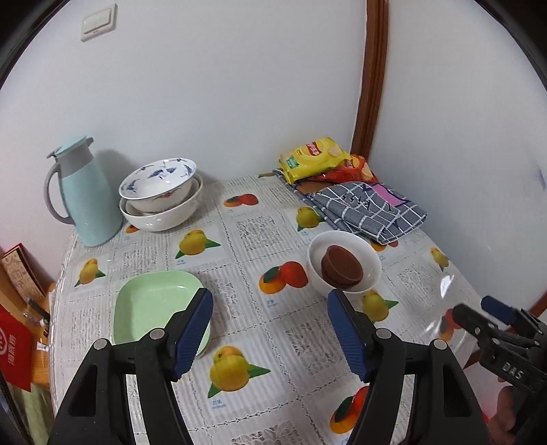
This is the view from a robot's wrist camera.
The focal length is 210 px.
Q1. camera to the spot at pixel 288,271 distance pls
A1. 34.8 cm

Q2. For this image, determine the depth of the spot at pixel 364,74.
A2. 49.9 cm

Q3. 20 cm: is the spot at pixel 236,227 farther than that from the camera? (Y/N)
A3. Y

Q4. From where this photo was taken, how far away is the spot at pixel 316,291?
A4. 32.5 cm

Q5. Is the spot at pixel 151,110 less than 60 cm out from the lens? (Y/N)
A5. Y

